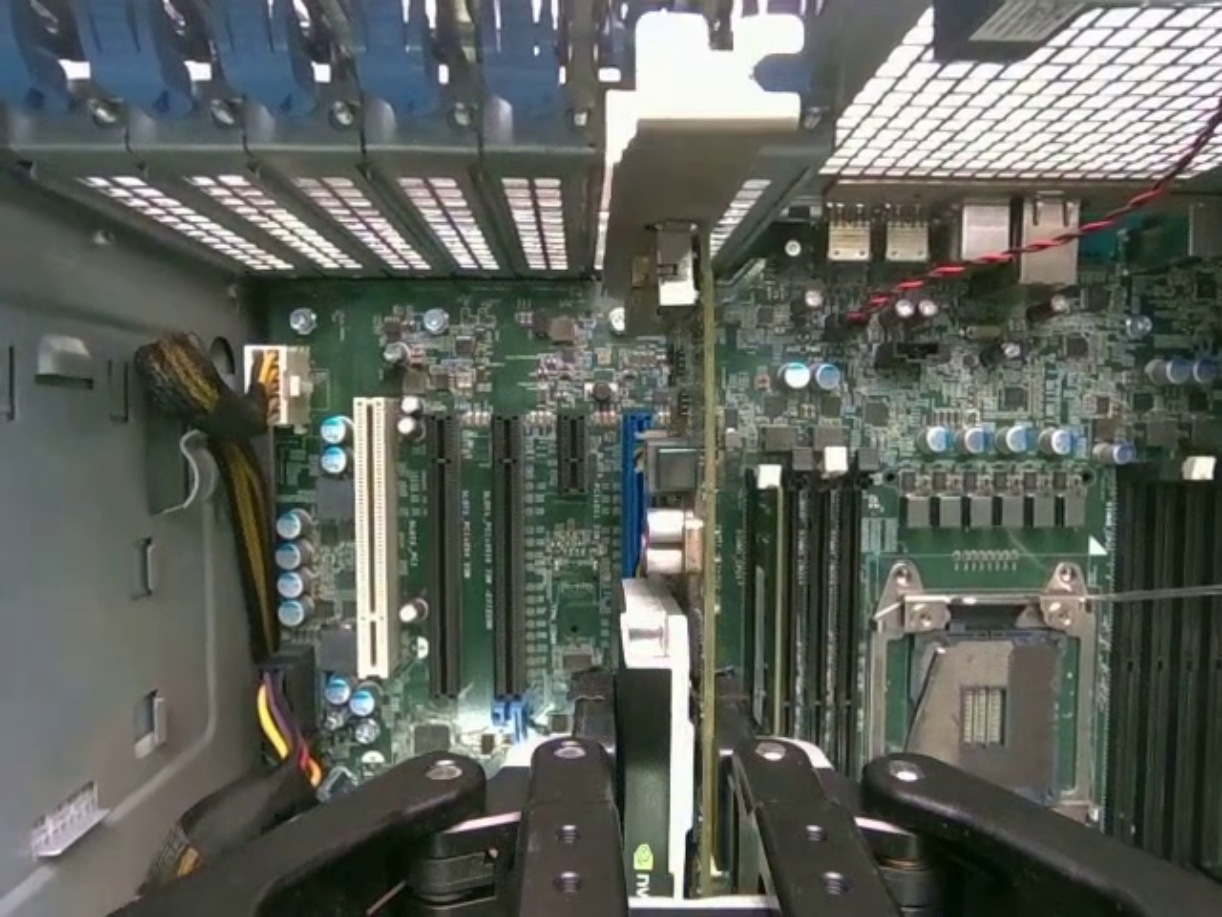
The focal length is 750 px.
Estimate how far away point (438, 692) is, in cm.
23.9
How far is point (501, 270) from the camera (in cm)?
22.6
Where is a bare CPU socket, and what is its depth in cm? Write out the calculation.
Pixel: (984, 698)
Edges: (870, 683), (1095, 690)
Size in the image = √((1095 − 870)² + (690 − 683)²) = 225 px
Real size ≈ 7.7 cm
Distance = focal length × real size ÷ size in the image = 750 × 7.7 ÷ 225 = 25.7 cm
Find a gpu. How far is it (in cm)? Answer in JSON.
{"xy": [653, 652], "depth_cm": 12.9}
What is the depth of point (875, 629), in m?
0.24
